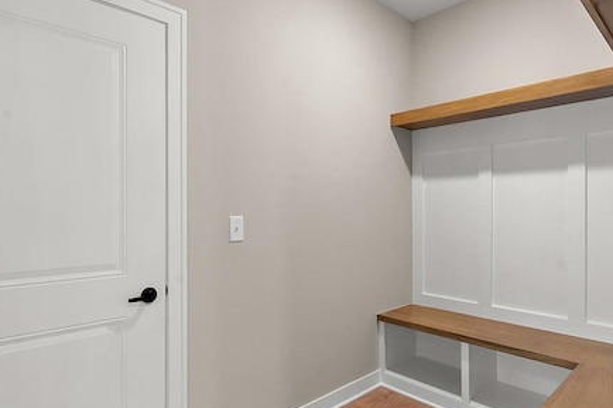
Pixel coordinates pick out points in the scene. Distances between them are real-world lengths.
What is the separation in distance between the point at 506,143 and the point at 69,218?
234 cm

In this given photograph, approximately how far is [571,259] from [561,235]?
14cm

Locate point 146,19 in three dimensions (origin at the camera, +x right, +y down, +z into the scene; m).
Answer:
(-0.65, -0.75, 1.66)

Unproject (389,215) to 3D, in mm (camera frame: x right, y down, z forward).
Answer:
(577, 80, 2765)

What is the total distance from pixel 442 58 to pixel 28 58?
2.40m

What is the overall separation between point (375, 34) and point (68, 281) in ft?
7.51

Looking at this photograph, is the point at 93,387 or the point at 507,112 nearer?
the point at 93,387

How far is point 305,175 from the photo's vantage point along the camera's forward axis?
226 cm

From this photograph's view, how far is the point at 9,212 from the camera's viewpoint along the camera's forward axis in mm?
1353

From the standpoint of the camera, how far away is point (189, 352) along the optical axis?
1.77m

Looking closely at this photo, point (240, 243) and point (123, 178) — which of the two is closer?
point (123, 178)

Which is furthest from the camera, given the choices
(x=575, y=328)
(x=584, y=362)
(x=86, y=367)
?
(x=575, y=328)

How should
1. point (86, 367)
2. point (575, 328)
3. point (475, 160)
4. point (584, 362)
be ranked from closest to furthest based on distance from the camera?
point (86, 367)
point (584, 362)
point (575, 328)
point (475, 160)

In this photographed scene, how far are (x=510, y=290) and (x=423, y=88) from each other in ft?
4.95

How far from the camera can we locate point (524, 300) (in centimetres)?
236

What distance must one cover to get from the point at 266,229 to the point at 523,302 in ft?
5.27

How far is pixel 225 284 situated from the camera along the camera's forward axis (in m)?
1.91

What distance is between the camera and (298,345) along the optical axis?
2222 mm

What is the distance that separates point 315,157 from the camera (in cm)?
232

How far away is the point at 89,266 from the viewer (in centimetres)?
153

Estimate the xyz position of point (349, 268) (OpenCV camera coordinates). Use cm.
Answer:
(27, 41, 250)

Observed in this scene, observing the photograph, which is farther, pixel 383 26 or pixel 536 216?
pixel 383 26

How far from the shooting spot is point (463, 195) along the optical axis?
2645 millimetres
